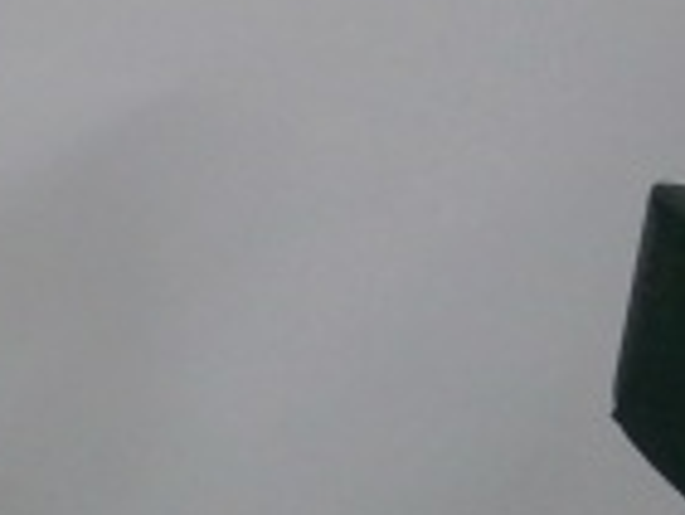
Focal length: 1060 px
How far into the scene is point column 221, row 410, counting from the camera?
It's roughly 188 millimetres from the lens.
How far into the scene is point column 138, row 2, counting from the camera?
It's roughly 216 millimetres from the lens.
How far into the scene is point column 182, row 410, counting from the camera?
It's roughly 185 millimetres from the lens.
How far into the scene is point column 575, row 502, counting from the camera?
It's roughly 209 millimetres from the lens.
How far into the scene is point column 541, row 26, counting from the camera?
It's roughly 256 millimetres from the lens.
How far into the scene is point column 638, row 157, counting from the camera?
It's roughly 252 millimetres from the lens.
